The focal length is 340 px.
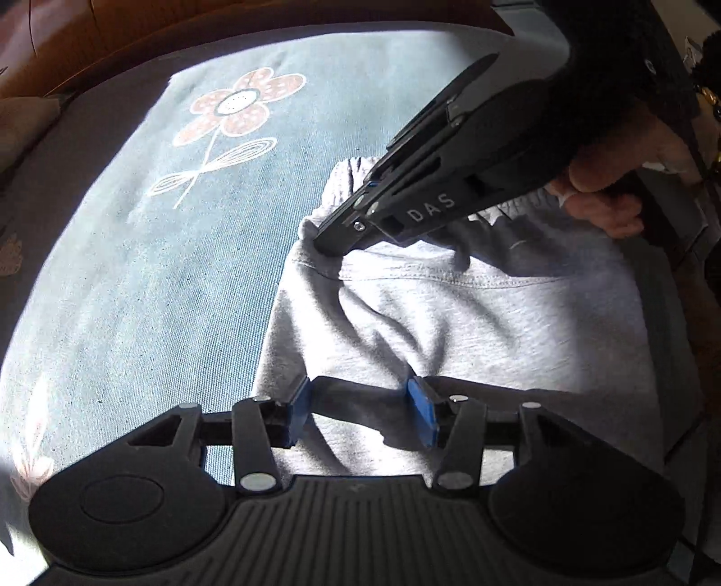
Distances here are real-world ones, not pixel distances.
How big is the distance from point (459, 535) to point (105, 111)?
64.8cm

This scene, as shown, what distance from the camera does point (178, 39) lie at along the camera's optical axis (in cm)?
47.7

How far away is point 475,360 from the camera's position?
5.82 inches

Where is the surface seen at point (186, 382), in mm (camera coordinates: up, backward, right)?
(-42, -158, -91)

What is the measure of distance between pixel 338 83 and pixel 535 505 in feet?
1.203

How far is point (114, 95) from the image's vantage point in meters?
0.401

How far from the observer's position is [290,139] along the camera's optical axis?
252mm

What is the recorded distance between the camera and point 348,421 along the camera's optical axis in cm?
14.3

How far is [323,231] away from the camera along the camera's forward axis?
16.8 centimetres

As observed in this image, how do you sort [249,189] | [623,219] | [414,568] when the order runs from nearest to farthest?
[414,568], [623,219], [249,189]

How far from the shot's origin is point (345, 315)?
0.161 metres

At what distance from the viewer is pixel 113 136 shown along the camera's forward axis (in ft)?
1.020

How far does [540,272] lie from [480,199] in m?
0.078

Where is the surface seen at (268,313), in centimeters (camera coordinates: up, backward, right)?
(-0.6, -17.0, -4.7)

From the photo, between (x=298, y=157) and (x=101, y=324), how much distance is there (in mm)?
188

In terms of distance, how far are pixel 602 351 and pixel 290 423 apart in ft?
0.496

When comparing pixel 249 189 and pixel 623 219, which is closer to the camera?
pixel 623 219

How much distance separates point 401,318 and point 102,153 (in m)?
0.413

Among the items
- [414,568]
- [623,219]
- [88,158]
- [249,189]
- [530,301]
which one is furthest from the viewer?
[88,158]

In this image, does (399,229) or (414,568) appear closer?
(414,568)

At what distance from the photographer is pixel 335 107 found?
273 millimetres

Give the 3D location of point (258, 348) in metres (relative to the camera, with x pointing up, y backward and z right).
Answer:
(-0.023, -0.161, -0.050)

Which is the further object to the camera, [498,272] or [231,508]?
[498,272]
